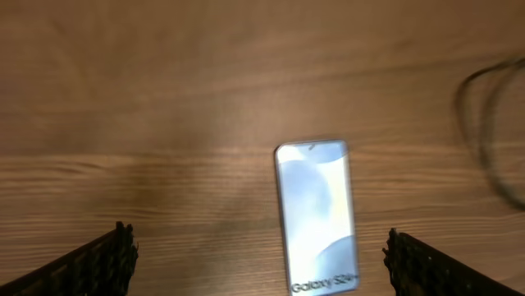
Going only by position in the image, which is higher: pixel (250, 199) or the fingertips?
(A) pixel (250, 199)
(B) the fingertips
A
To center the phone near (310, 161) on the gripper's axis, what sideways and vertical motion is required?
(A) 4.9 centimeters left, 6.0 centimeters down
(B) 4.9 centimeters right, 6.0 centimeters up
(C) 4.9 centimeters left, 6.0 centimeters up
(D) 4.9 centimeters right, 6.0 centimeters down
D
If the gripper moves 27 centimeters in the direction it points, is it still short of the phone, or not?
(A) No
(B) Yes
A
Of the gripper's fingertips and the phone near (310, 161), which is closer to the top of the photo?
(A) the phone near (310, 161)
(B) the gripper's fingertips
A
